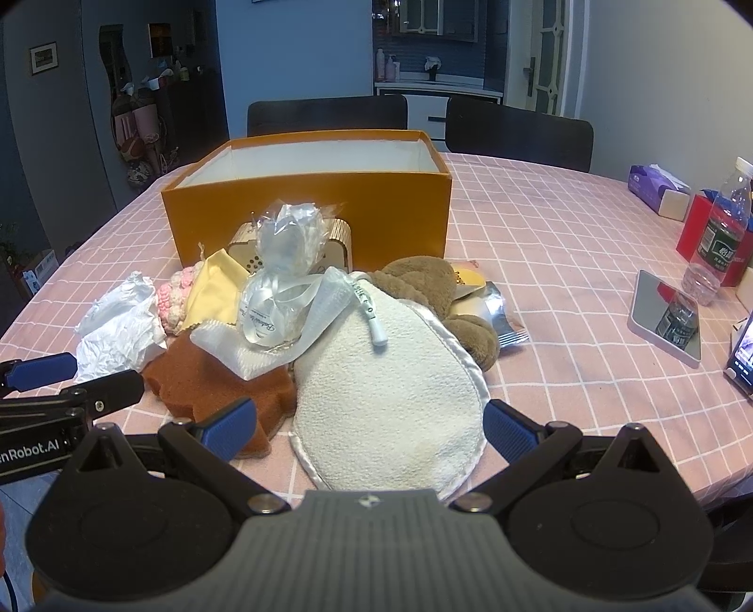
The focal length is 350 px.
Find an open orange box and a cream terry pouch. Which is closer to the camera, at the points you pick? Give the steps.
Open orange box: pixel (376, 205), depth ~ 30.8 cm
Cream terry pouch: pixel (390, 400), depth ~ 20.2 cm
Compare the depths: 20.2 < 30.8
Closer to the camera: cream terry pouch
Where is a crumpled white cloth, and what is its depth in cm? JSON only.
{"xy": [117, 320], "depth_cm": 24.3}
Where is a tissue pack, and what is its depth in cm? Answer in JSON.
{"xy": [654, 188], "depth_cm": 54.7}
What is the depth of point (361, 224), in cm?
32.1
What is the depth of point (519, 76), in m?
1.49
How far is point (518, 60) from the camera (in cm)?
143.0
